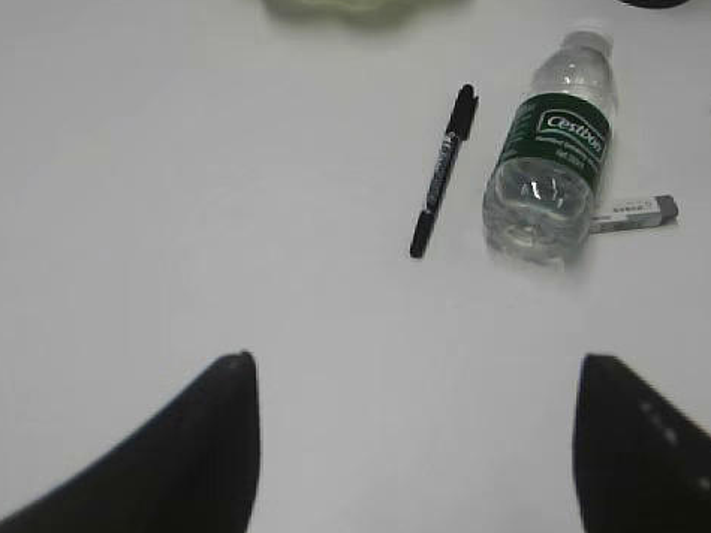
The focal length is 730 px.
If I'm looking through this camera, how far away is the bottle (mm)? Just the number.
387
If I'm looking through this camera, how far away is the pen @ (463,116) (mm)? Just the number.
479
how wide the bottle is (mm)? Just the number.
54
